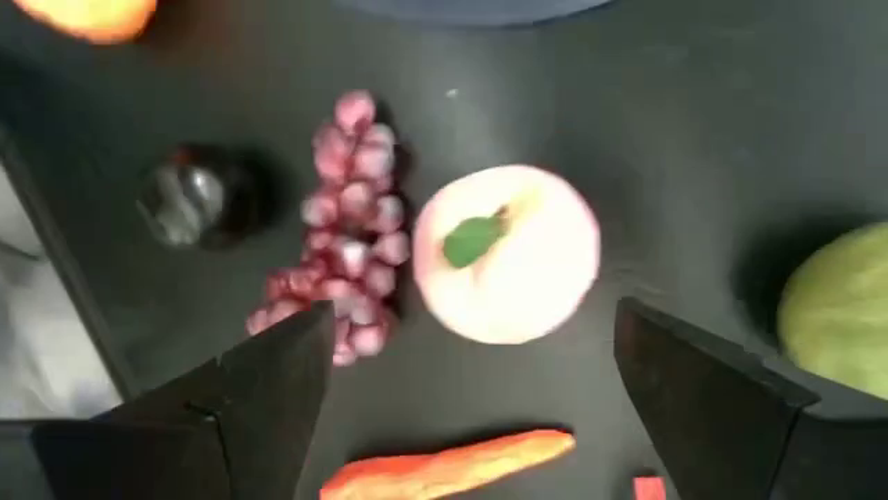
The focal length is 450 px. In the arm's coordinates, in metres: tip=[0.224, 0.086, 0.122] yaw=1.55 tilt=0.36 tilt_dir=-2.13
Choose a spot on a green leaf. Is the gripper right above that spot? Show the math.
Green leaf: at (472, 242)
Spot straight below the gripper: (516, 275)
Error right in the image ≈ -0.014 m
Error up in the image ≈ 0.013 m
Image right, in the arm's axes = (cos(yaw), sin(yaw)) = (cos(1.55), sin(1.55)) = (0.021, 1.000)
Image up, in the arm's axes = (-sin(yaw), cos(yaw)) = (-1.000, 0.021)
Move = error right × image right + error up × image up = -0.014 × (0.021, 1.000) + 0.013 × (-1.000, 0.021) = (-0.013, -0.014) m
Goal = tip + move = (0.224, 0.086) + (-0.013, -0.014) = (0.211, 0.072) m
Distance to move = √((-0.013)² + (-0.014)²) = 0.019 m
Lined up (within 0.02 m)? 0.019 < 0.02, so yes
